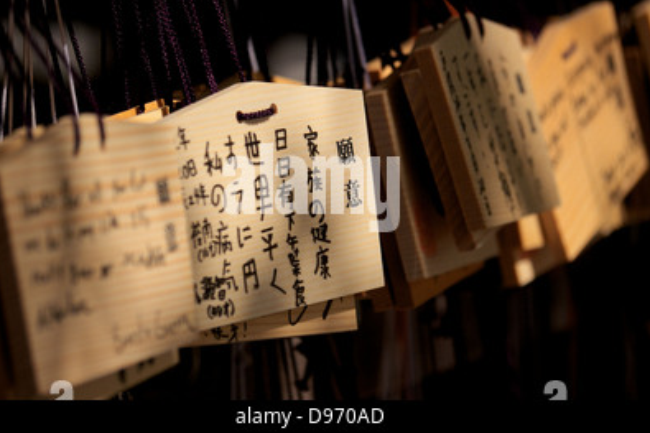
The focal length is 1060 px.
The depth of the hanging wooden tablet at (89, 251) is 38.2 cm.
